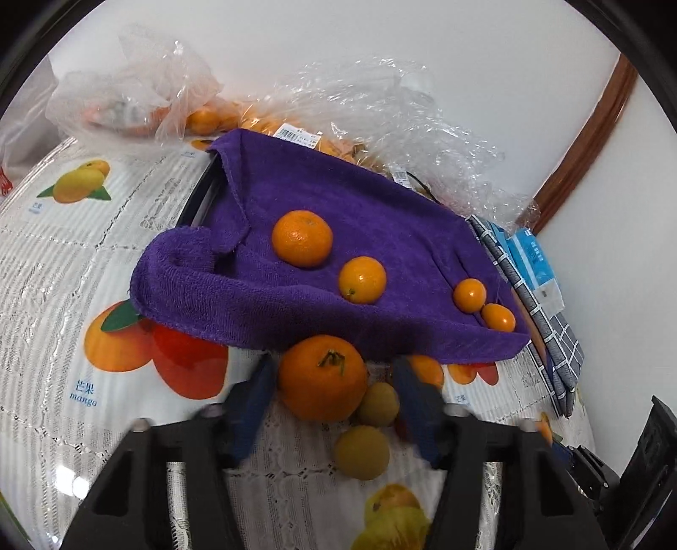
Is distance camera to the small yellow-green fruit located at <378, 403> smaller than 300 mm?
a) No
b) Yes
b)
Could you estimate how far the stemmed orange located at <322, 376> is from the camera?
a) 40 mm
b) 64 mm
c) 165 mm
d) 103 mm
d)
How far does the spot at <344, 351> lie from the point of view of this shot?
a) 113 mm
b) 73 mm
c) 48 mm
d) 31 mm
a)
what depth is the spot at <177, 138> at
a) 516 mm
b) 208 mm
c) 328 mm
b)
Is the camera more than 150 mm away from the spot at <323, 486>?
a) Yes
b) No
b)
